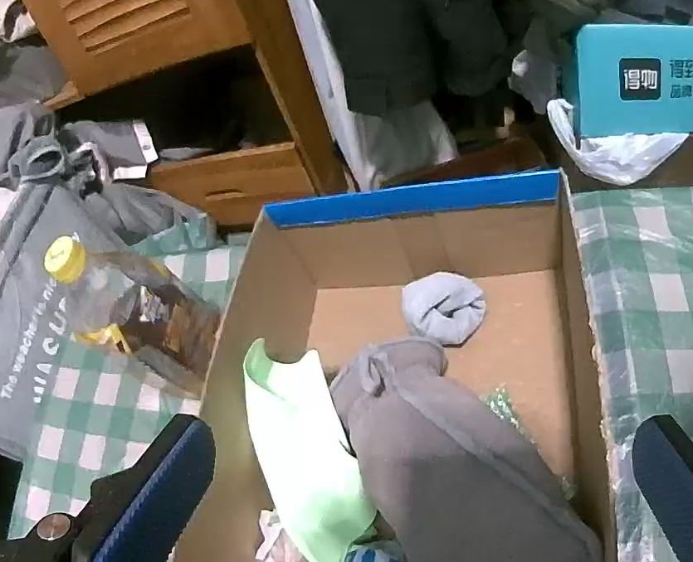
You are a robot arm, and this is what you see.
From this vantage point, how far off is the surface at (358,220)? (in centimeters) Tell me briefly. In camera coordinates, the surface at (358,220) has a depth of 38 cm.
From this vantage point, how far off is the surface at (20,9)? (in centimeters) Tell me briefly. In camera coordinates, the surface at (20,9) has a depth of 75 cm.
From this vantage point, how far off is the surface at (517,520)? (in centimeters) Tell me briefly. In camera coordinates, the surface at (517,520) has a depth of 23 cm.
